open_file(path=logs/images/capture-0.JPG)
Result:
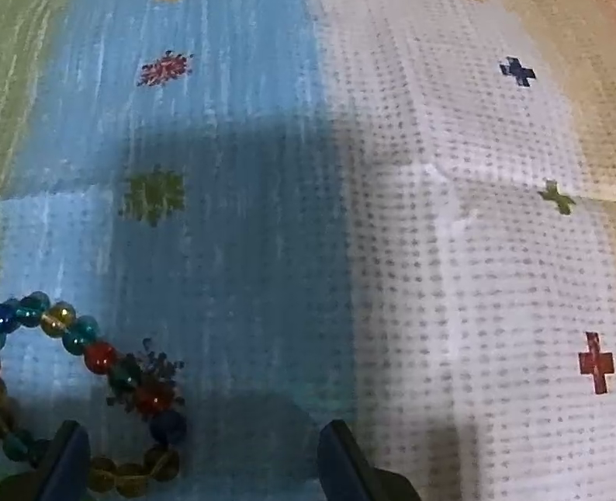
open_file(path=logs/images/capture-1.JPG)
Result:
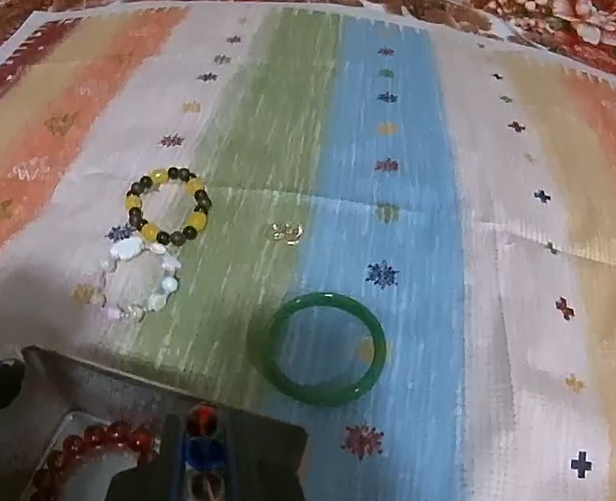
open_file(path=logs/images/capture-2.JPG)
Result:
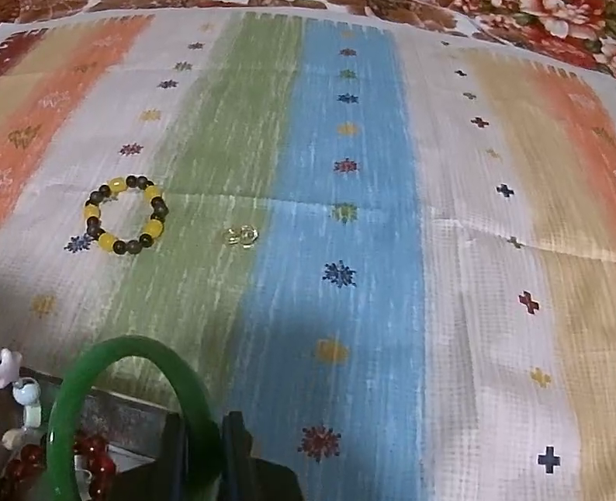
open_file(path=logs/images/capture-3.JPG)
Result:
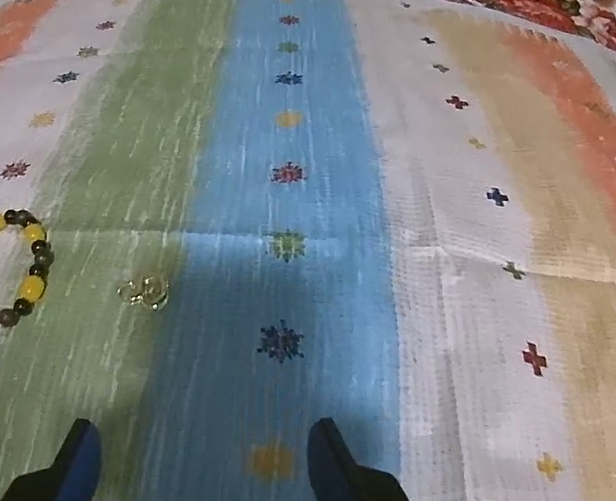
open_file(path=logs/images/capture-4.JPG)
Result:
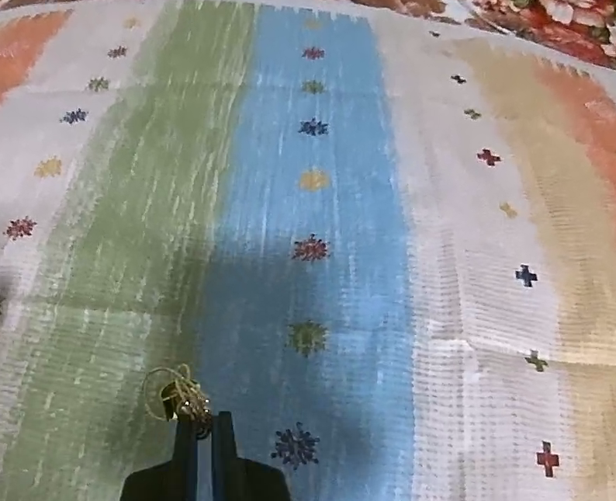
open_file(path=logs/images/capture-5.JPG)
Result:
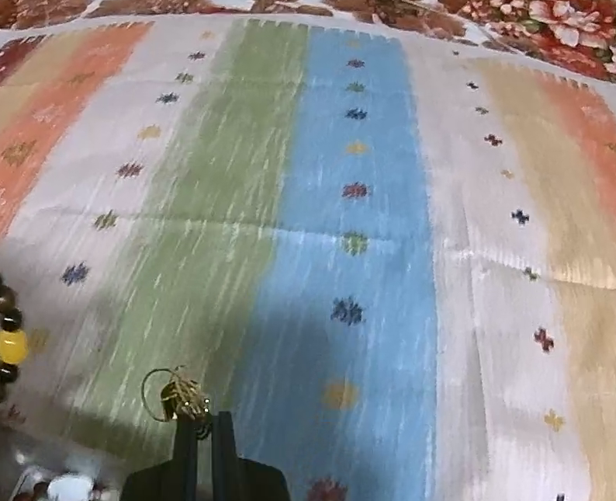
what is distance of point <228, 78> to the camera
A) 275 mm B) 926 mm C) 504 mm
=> C
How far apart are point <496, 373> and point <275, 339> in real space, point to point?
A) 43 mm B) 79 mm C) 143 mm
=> C
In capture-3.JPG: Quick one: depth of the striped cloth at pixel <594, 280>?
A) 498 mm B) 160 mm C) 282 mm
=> C
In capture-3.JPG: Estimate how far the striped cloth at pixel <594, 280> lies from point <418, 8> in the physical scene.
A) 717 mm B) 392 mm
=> B
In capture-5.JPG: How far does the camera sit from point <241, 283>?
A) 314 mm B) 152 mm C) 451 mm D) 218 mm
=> A
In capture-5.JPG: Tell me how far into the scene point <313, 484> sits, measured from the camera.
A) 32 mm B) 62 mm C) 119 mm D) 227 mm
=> D
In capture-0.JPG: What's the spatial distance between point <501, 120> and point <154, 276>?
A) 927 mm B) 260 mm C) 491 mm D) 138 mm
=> D
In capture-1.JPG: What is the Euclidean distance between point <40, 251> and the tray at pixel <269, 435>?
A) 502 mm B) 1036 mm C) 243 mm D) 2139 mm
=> C
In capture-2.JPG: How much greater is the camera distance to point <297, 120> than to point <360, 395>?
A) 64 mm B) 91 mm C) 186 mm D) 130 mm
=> C
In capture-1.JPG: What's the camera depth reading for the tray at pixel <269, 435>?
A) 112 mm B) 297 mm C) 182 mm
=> C
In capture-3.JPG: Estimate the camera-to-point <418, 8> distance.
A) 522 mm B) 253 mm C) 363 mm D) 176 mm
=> A
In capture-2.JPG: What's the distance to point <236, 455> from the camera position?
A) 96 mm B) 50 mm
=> A
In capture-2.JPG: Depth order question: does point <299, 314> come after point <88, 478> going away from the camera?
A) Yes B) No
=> A
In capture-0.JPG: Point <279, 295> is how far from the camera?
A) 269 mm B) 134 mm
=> B
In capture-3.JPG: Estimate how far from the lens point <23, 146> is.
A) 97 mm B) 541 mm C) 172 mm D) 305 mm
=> D
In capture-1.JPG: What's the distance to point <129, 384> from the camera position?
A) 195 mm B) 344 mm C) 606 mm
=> A
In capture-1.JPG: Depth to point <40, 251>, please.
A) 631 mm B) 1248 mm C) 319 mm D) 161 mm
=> C
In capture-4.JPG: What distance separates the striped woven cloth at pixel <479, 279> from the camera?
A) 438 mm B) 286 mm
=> B
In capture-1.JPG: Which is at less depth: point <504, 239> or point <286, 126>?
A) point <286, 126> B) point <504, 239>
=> B
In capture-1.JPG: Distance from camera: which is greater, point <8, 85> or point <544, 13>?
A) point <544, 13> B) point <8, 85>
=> A
